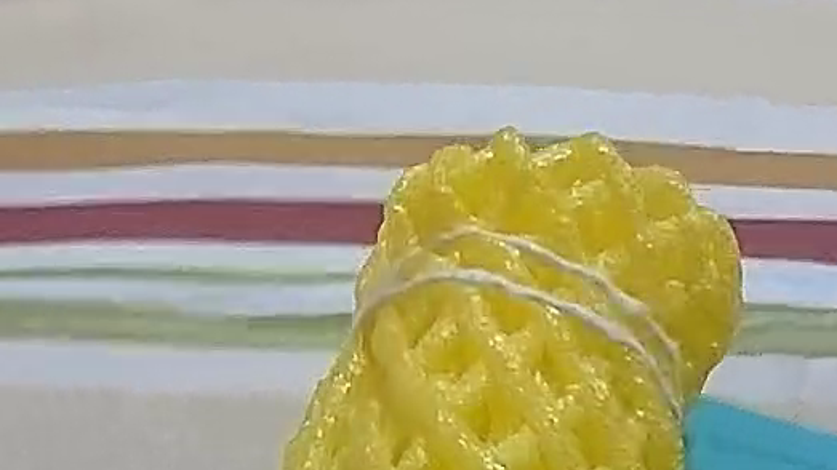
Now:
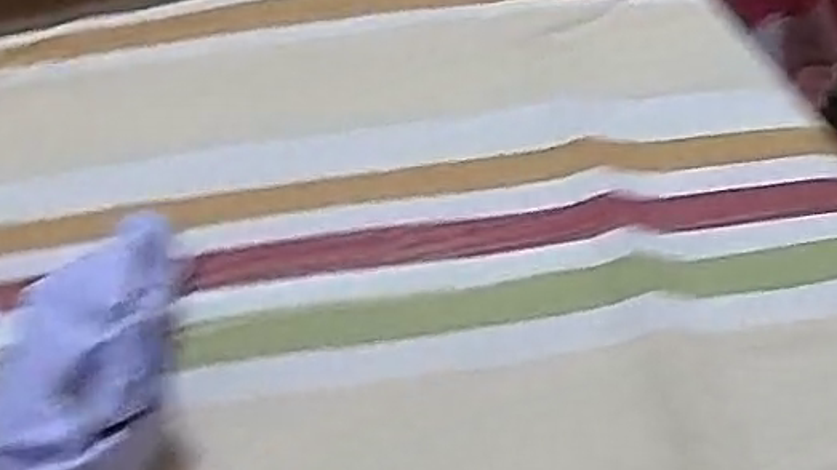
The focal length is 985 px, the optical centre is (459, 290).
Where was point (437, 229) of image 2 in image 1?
out of view
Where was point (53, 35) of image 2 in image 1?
out of view
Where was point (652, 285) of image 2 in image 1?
out of view
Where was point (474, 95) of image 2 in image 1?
out of view
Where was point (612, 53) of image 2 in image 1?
out of view
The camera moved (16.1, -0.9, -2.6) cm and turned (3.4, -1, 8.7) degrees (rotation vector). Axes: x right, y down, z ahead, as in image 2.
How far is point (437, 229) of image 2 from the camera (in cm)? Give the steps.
Match in image 1: out of view, so can't triangulate
Depth by eye ~ 21.5 cm
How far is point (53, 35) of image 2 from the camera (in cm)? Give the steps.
Match in image 1: out of view, so can't triangulate
Depth by eye ~ 28.8 cm
